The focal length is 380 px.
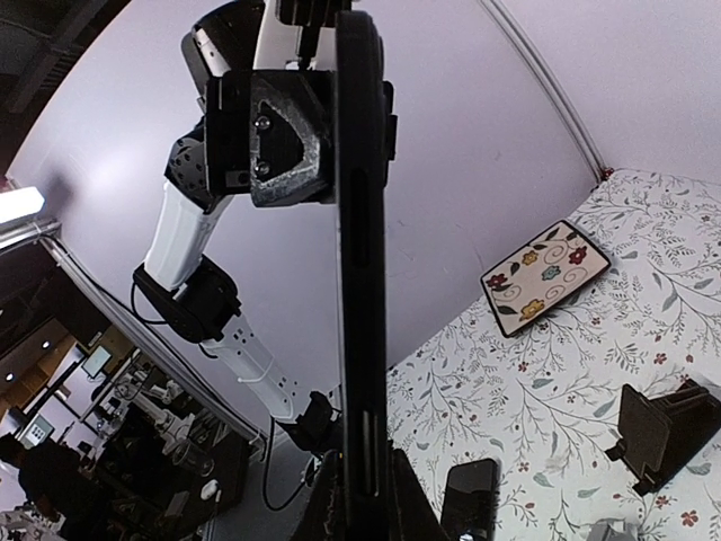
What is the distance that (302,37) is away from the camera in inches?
6.68

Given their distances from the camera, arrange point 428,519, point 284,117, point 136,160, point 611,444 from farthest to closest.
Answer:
point 136,160 → point 611,444 → point 284,117 → point 428,519

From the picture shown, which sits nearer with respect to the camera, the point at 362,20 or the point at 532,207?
the point at 362,20

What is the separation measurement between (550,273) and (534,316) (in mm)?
101

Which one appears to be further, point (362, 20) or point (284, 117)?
point (284, 117)

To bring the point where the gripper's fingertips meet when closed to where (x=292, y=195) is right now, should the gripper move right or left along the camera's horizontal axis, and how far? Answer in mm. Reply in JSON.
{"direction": "left", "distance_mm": 30}

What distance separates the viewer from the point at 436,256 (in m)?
0.78

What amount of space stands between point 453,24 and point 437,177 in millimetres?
321

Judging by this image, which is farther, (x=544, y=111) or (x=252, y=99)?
(x=544, y=111)

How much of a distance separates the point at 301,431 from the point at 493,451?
302mm

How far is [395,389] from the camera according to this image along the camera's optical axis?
701 millimetres

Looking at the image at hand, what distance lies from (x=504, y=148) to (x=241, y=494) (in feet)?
3.09

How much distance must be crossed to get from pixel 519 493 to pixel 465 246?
51.8 centimetres

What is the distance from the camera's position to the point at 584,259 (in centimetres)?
56.4

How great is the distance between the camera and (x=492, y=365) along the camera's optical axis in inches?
22.41

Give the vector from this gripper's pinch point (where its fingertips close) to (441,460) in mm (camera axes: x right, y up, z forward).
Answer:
(110, -219, 396)

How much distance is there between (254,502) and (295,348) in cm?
35.5

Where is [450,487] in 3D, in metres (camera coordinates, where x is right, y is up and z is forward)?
(0.113, -0.282, 0.432)

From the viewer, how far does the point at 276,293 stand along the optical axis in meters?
0.78

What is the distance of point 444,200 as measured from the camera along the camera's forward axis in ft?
2.46

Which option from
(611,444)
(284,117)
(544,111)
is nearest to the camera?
(284,117)

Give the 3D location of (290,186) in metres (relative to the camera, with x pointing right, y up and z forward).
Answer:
(-0.030, 0.034, 0.157)

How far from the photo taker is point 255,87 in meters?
0.16

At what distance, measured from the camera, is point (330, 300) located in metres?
0.79

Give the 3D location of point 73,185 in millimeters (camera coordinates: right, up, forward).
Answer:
(-612, 176, 643)

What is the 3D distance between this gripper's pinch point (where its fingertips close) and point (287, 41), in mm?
190

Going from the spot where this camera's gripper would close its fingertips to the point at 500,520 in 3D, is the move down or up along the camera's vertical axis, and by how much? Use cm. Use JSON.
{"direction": "down", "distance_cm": 23.4}
